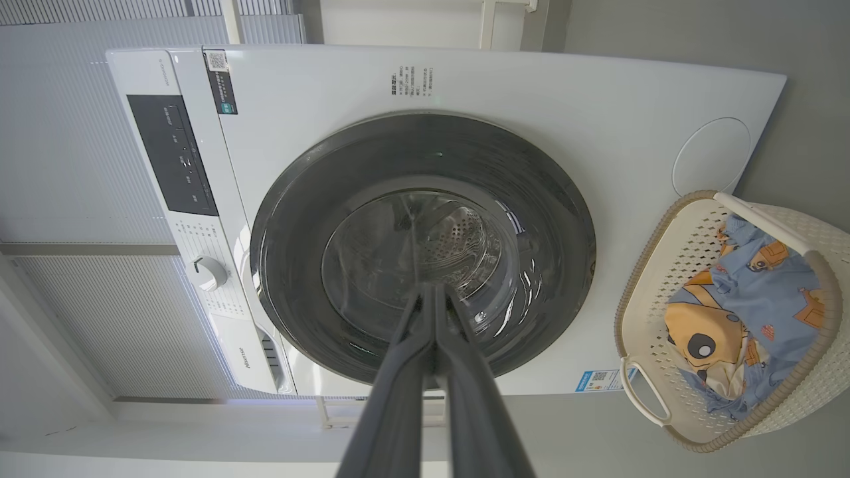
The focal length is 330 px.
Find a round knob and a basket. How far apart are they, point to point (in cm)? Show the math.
Round knob: at (204, 271), depth ~ 46.0 cm
Basket: at (682, 247), depth ~ 44.2 cm
Difference in the image plane ~ 66.7 cm
Depth difference = 46.0 - 44.2 = 1.8 cm
Distance = sqrt(difference in the image plane**2 + depth difference**2) = sqrt(66.7**2 + 1.8**2) = 66.7 cm
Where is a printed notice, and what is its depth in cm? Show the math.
Position in the image: (412, 78)
Edges: (390, 80), (433, 82)
Size in pixels = sqrt((433 - 390)**2 + (82 - 80)**2) = 43 px
Physical size ~ 4.6 cm
Distance = focal length * physical size / size in pixels = 330 * 4.6 / 43 = 35.3 cm
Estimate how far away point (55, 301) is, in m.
1.426
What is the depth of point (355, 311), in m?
0.541
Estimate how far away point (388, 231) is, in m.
0.485
